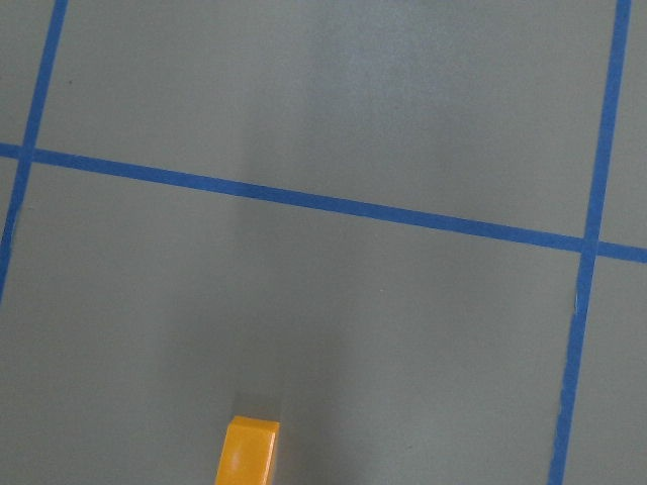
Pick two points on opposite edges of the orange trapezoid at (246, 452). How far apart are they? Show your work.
True size ≈ 3.2 cm
Endpoints: (223, 449), (273, 457)
Apparent size = sqrt((273 - 223)^2 + (457 - 449)^2) = 51 px
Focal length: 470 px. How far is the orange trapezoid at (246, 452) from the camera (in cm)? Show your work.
Depth = focal length * true size / apparent size = 470 * 3.2 / 51 = 29.5 cm
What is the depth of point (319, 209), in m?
0.325
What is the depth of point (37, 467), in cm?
32.1
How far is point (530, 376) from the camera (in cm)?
31.3
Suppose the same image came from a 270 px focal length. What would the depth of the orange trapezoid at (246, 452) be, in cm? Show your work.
Depth = focal length * true size / apparent size = 270 * 3.2 / 51 = 16.9 cm
